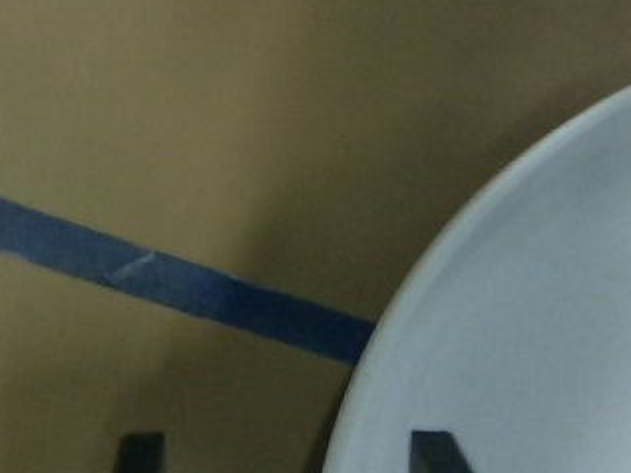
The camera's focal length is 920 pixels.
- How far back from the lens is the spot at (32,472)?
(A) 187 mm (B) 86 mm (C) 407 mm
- (A) 187 mm
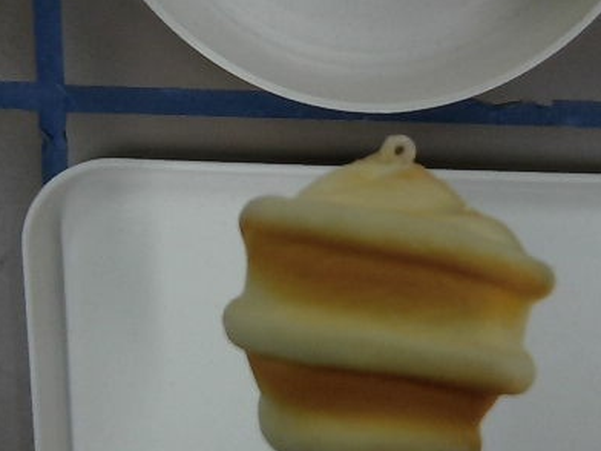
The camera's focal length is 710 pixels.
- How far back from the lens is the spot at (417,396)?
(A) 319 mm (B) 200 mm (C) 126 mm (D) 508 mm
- (C) 126 mm
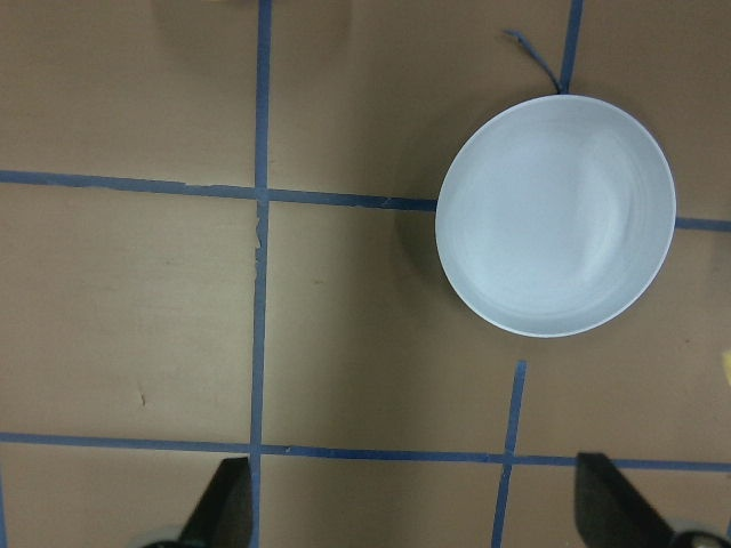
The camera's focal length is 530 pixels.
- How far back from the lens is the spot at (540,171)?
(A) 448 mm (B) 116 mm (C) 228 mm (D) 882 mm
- (A) 448 mm
